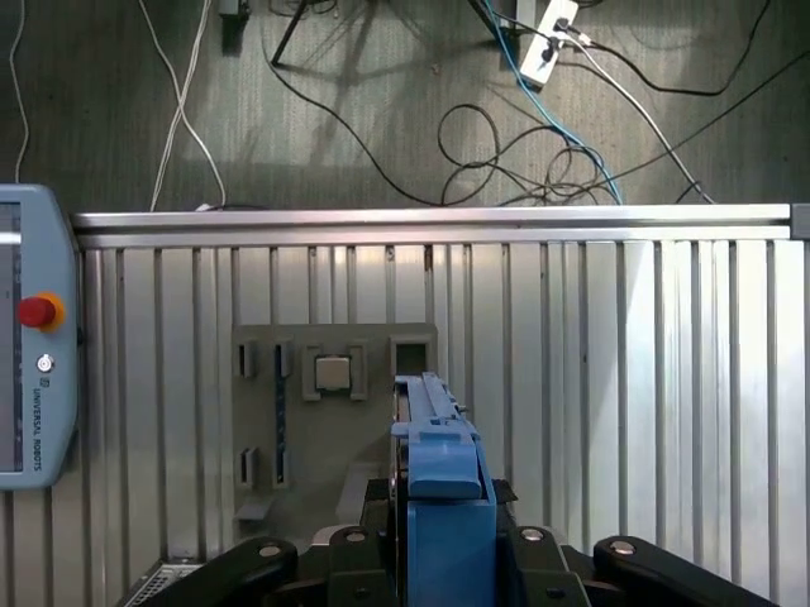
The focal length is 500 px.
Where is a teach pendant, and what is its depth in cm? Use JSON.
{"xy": [32, 355], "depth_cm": 48.0}
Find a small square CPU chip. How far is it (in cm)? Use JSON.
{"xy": [332, 372], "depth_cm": 49.7}
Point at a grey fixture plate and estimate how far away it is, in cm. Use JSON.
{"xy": [272, 419], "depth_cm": 50.8}
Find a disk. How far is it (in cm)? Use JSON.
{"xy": [443, 486], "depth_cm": 11.9}
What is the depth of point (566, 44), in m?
1.351
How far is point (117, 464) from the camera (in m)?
0.516
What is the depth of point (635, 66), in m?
1.368
